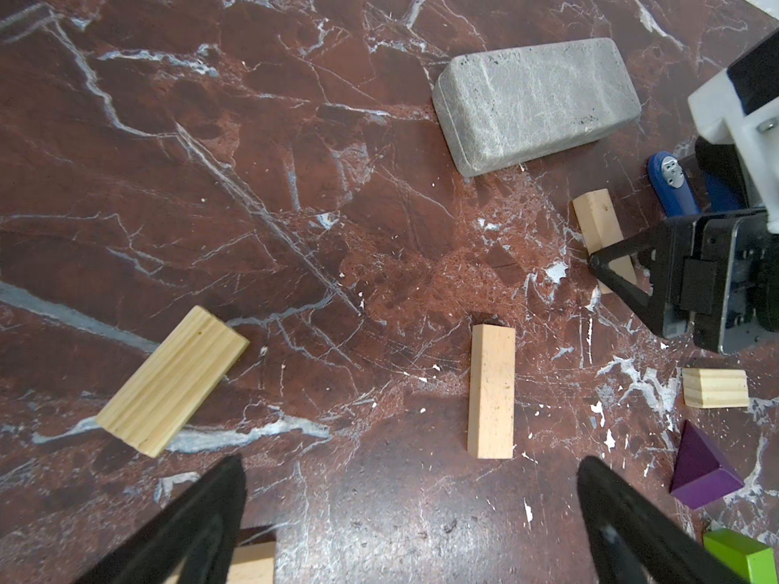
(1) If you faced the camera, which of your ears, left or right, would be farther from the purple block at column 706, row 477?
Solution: Right.
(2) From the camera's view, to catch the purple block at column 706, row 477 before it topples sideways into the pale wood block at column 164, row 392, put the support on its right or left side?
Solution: Left.
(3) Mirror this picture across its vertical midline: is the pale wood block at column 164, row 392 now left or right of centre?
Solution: Right.
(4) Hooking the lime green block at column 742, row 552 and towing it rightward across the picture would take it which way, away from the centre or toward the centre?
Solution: Away from the centre.
